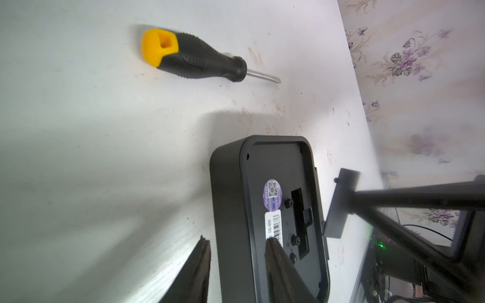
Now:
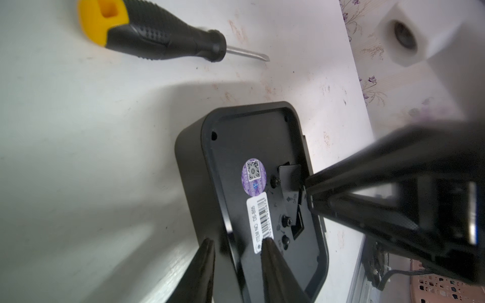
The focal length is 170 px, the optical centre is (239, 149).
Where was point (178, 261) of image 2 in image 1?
hidden
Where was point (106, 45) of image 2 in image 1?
[158, 67]
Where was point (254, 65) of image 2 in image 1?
[267, 85]
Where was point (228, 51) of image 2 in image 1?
[247, 73]
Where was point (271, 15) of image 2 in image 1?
[284, 44]
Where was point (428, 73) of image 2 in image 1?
[428, 102]
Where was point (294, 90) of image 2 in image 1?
[301, 109]
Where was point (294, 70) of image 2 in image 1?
[302, 91]
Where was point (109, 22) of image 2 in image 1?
[164, 50]
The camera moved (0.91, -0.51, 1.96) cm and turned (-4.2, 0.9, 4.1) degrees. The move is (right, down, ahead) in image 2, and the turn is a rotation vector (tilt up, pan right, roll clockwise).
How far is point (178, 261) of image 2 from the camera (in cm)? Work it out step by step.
In image 1: hidden, so can't triangulate
Depth ≈ 10.8 cm
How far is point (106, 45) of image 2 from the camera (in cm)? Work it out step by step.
In image 1: (158, 67)
Lens distortion: small, but non-square pixels can throw off triangulation
Depth ≈ 8.3 cm
